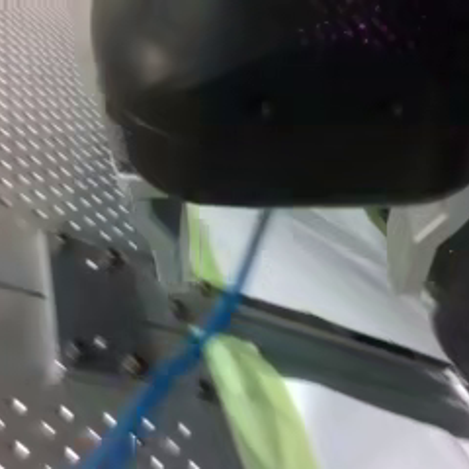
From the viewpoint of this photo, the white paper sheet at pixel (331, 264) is 58.9 cm away.
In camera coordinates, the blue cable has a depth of 25.2 cm.
